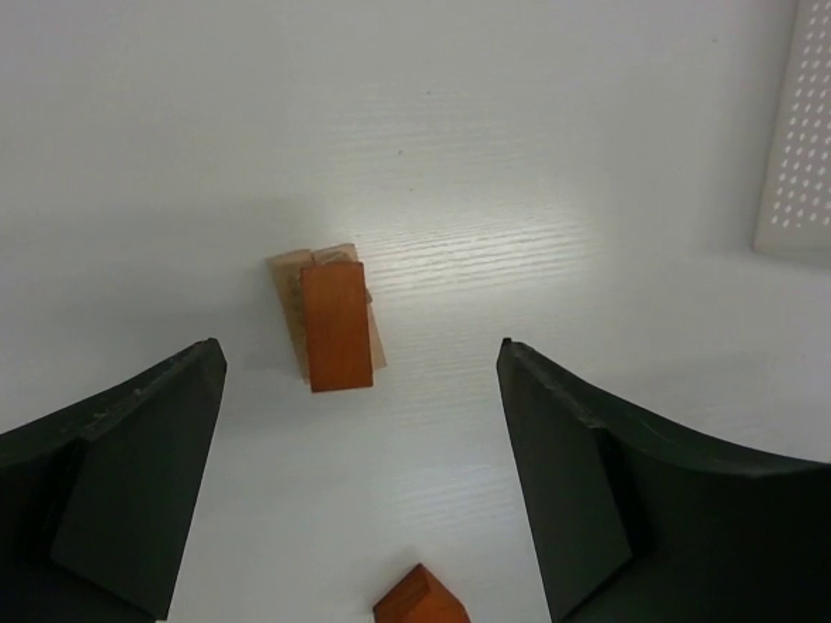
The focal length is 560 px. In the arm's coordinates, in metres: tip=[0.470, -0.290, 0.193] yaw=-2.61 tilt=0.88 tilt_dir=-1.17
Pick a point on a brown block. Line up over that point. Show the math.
Brown block: at (336, 307)
Going straight down, the gripper lands at: (329, 323)
Offset right in the image ≈ 0.003 m
Offset up in the image ≈ 0.007 m
Image right, in the arm's axes = (cos(yaw), sin(yaw)) = (cos(-2.61), sin(-2.61)) = (-0.862, -0.507)
Image up, in the arm's axes = (-sin(yaw), cos(yaw)) = (0.507, -0.862)
Move = offset right × image right + offset up × image up = 0.003 × (-0.862, -0.507) + 0.007 × (0.507, -0.862) = (0.001, -0.008) m
New position = tip + move = (0.470, -0.290) + (0.001, -0.008) = (0.471, -0.298) m
Length of the move = √(0.001² + (-0.008)²) = 0.008 m
Lined up before moving (within 0.02 m)? 0.008 < 0.02, so yes
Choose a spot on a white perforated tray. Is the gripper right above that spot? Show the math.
White perforated tray: at (794, 215)
Going straight down, the gripper lands at: (329, 323)
Offset right in the image ≈ 0.289 m
Offset up in the image ≈ 0.059 m
Image right, in the arm's axes = (cos(yaw), sin(yaw)) = (cos(-2.61), sin(-2.61)) = (-0.862, -0.507)
Image up, in the arm's axes = (-sin(yaw), cos(yaw)) = (0.507, -0.862)
Move = offset right × image right + offset up × image up = 0.289 × (-0.862, -0.507) + 0.059 × (0.507, -0.862) = (-0.219, -0.197) m
New position = tip + move = (0.470, -0.290) + (-0.219, -0.197) = (0.251, -0.487) m
Length of the move = √((-0.219)² + (-0.197)²) = 0.295 m
Lined up (within 0.02 m)? 0.295 ≥ 0.02, so no
